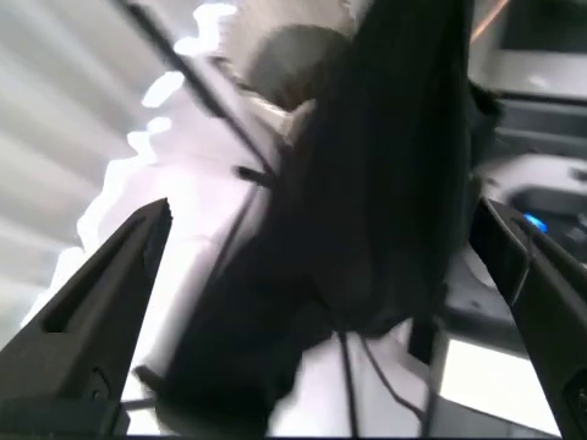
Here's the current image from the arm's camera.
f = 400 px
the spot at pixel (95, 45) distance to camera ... 1.355 metres
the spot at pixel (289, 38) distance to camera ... 1.202 metres
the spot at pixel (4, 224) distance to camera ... 1.274 metres
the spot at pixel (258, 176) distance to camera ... 1.357 metres
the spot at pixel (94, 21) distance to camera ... 1.338 metres
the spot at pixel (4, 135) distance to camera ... 1.202 metres
